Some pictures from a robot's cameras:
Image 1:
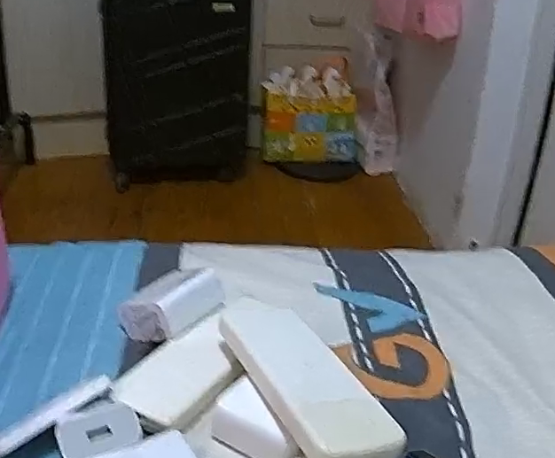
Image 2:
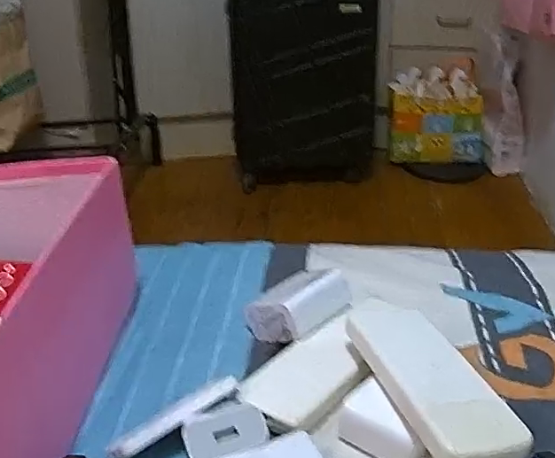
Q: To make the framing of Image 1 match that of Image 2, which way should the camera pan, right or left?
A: left
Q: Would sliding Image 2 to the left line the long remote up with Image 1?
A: yes
